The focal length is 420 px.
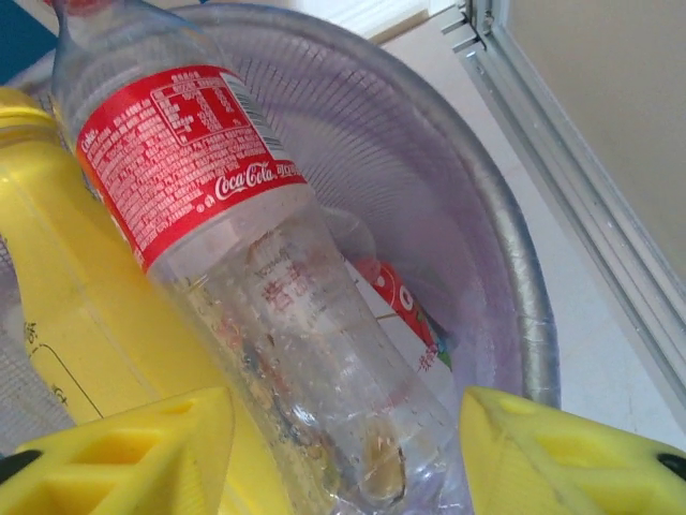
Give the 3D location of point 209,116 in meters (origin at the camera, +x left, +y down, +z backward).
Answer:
(0.038, -0.041, -0.123)

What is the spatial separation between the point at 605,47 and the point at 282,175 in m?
0.327

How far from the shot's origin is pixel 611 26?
308 mm

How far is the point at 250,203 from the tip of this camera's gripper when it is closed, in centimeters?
6.2

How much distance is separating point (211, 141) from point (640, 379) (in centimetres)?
35.9

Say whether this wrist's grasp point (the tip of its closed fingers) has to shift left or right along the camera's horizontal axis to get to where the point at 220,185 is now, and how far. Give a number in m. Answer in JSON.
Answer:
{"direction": "left", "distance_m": 0.035}

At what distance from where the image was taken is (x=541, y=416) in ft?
0.247

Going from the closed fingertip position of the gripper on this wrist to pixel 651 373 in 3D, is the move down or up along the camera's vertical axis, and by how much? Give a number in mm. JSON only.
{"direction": "down", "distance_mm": 56}

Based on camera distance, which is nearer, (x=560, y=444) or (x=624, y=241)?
(x=560, y=444)

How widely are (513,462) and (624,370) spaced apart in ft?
1.078

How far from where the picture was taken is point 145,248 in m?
0.122

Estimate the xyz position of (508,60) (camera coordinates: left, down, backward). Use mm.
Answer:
(-178, -209, -443)

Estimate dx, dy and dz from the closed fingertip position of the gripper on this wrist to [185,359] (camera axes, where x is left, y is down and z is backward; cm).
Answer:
(5.9, 0.4, -6.1)

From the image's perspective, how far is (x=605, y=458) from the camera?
67 millimetres

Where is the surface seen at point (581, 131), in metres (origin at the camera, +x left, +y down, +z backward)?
(-0.228, -0.119, -0.395)

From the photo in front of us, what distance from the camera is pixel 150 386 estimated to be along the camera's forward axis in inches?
5.79

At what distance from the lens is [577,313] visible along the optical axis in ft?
1.137

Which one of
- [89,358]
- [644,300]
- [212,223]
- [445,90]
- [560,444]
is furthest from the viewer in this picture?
[445,90]

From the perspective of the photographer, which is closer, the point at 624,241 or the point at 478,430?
the point at 478,430

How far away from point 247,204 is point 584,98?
37.5 centimetres

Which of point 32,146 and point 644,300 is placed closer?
point 32,146

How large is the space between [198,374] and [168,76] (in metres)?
0.102

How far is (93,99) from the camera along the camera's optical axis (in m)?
0.124

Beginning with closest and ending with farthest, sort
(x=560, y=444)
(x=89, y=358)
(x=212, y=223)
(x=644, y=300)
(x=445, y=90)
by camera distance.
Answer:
(x=560, y=444)
(x=212, y=223)
(x=89, y=358)
(x=644, y=300)
(x=445, y=90)

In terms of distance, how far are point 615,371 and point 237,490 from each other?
30.8 cm

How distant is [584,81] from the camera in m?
0.363

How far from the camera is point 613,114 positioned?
345mm
